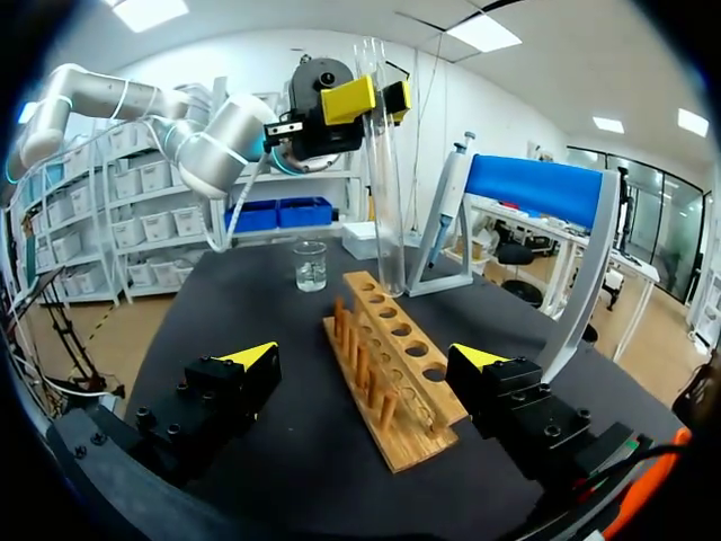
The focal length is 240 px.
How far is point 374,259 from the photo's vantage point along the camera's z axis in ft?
1.994

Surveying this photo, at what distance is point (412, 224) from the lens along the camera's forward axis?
280.1cm

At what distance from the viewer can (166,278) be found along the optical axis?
150.6cm

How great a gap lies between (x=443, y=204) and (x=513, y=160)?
130 millimetres

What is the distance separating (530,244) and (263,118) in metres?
3.490

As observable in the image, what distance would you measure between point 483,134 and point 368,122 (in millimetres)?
3539

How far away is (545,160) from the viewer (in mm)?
3320

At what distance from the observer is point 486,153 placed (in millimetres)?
2845

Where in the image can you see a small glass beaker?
(309, 266)

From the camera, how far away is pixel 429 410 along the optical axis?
201mm

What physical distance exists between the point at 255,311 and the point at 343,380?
210 millimetres

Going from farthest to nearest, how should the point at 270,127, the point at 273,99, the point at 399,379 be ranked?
the point at 273,99 > the point at 399,379 > the point at 270,127

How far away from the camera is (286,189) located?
7.154 ft

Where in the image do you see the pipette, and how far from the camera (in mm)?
(447,203), 340 mm

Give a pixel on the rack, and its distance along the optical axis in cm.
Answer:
(398, 337), 20.7 cm

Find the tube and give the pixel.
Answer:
(389, 169)

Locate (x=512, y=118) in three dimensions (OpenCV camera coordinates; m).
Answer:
(2.373, -2.340, 2.775)

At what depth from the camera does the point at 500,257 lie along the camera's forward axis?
1.364 metres

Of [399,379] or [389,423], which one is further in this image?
[399,379]

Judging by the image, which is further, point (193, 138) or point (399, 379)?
point (193, 138)

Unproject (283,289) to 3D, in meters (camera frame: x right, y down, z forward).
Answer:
(-0.164, 0.051, 0.454)
